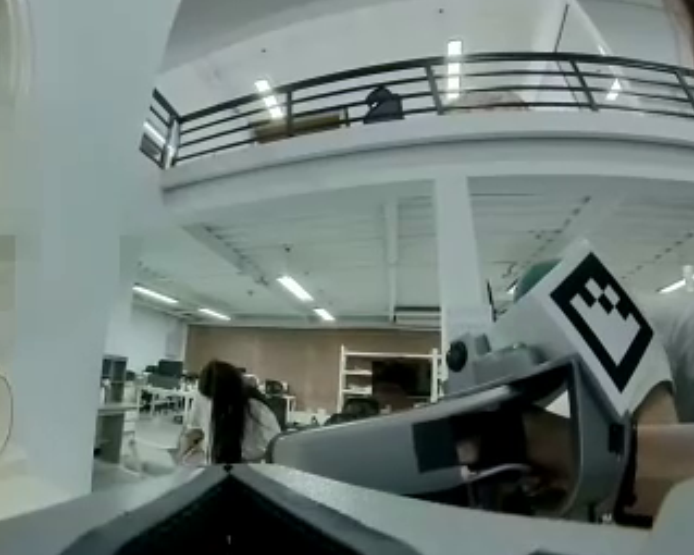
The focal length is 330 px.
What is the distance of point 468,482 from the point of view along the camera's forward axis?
0.12 meters

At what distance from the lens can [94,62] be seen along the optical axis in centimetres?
40.0

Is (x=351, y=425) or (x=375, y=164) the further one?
(x=375, y=164)

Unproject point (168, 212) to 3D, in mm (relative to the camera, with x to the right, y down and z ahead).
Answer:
(-1570, -634, 2660)

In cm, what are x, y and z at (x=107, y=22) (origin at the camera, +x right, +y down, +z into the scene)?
(-39.3, -50.3, 42.5)

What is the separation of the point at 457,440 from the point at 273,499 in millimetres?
76

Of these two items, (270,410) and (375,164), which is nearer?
(270,410)

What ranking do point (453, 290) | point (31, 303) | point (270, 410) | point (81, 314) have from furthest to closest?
1. point (453, 290)
2. point (270, 410)
3. point (81, 314)
4. point (31, 303)

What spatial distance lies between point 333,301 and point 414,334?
1529 millimetres

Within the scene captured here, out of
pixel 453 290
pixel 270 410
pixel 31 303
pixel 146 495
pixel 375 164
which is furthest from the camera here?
pixel 375 164

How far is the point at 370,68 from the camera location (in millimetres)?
3097

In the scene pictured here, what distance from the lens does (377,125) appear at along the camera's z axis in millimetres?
2498

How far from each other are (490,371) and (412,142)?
8.337 feet

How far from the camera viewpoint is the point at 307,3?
11.221ft

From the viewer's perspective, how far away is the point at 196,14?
3326mm

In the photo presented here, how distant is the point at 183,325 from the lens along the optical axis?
16.150 feet

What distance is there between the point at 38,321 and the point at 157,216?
2822 millimetres

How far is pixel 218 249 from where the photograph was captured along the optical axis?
12.001 feet

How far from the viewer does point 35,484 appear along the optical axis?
0.23 meters

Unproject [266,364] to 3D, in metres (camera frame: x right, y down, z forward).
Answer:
(-1.305, 1.481, 5.352)

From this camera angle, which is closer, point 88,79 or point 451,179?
point 88,79

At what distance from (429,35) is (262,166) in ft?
10.45

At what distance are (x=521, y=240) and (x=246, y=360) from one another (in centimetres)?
436.6
